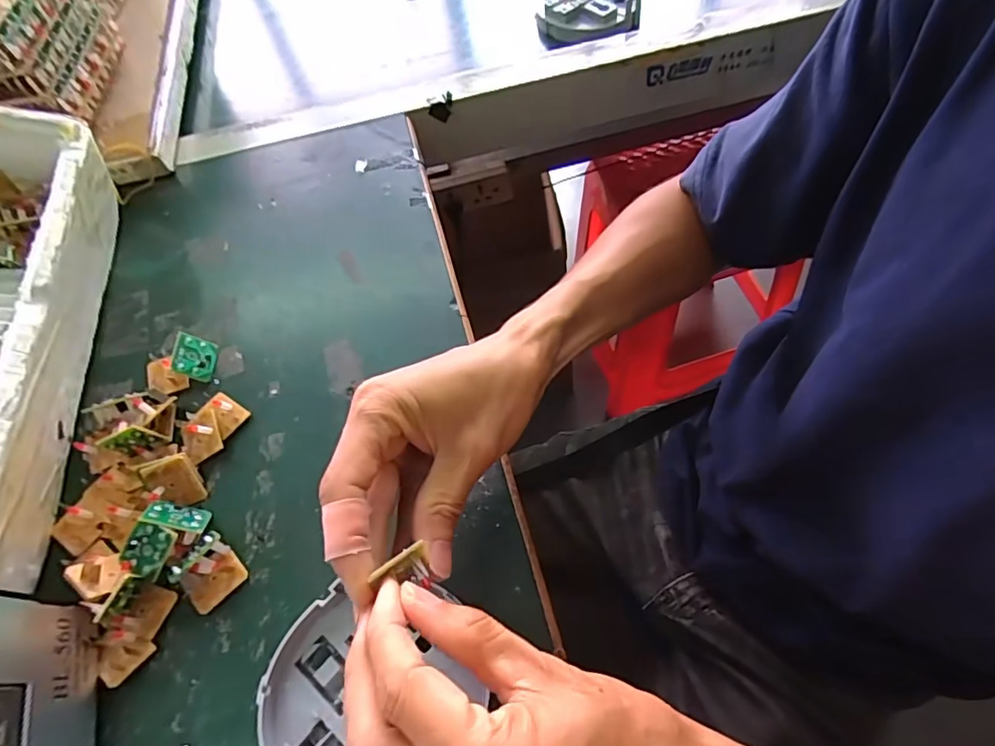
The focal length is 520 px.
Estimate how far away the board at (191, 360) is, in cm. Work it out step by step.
Edges: (171, 351), (216, 366)
Actual size ≈ 3.2 cm
Size in pixels = sqrt((216 - 171)^2 + (366 - 351)^2) = 47 px
Distance = focal length * actual size / size in pixels = 520 * 3.2 / 47 = 35.4 cm
